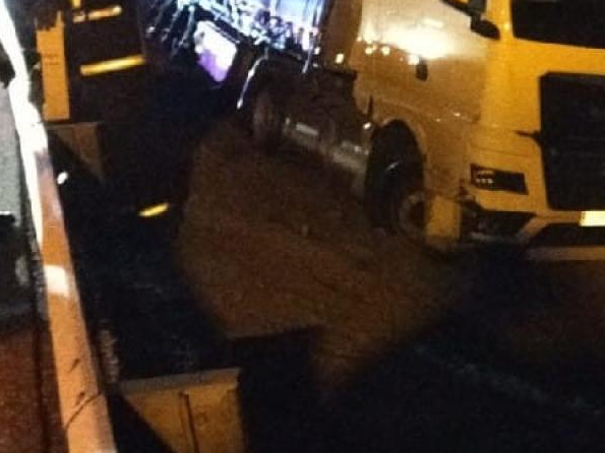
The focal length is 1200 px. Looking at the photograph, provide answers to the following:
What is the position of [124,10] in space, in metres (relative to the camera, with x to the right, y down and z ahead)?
(-1.09, -1.35, 7.71)

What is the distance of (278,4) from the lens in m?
10.6

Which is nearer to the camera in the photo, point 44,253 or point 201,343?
point 44,253

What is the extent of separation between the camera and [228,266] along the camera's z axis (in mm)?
8557

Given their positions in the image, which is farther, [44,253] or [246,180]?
[246,180]

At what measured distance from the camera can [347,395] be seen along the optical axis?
24.3ft

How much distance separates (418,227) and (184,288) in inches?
62.3

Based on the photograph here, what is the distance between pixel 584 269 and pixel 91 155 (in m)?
3.68

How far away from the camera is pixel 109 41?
779cm

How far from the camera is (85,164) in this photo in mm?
7574

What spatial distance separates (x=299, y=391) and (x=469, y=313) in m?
1.64

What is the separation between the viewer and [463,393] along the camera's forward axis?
7453mm

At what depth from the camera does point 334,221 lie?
9.61 m

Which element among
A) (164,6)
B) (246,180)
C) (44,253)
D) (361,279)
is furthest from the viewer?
(164,6)

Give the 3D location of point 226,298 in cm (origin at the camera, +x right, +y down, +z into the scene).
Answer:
(-48, 46, 816)

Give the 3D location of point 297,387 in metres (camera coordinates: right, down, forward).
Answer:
(-0.01, 0.95, 7.35)

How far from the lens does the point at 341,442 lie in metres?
6.92

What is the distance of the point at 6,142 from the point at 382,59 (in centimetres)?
257

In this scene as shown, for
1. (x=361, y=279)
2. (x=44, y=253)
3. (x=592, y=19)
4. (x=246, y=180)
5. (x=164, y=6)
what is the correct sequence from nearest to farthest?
(x=44, y=253)
(x=592, y=19)
(x=361, y=279)
(x=246, y=180)
(x=164, y=6)

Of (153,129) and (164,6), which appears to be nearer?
(153,129)

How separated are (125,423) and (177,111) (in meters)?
8.97

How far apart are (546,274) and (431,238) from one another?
1.24 m

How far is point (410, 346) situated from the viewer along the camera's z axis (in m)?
8.02
